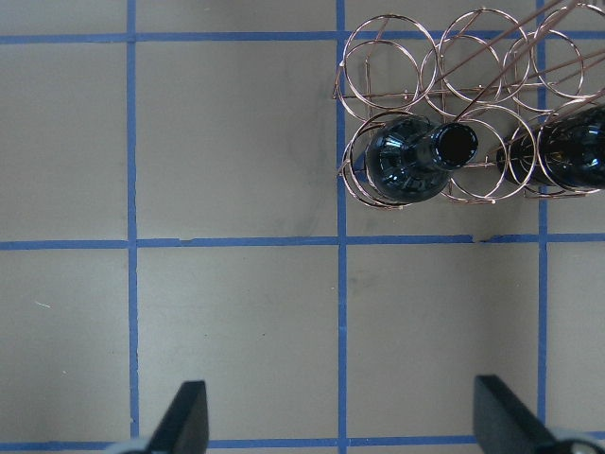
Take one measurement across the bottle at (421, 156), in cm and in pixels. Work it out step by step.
Physical span ~ 6.8 cm
Edge pixels: (386, 123), (447, 182)
Apparent span = sqrt((447 - 386)**2 + (182 - 123)**2) = 85 px
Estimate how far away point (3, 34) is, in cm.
50.2
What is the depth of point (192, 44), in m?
0.506
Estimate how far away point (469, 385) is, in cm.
51.9
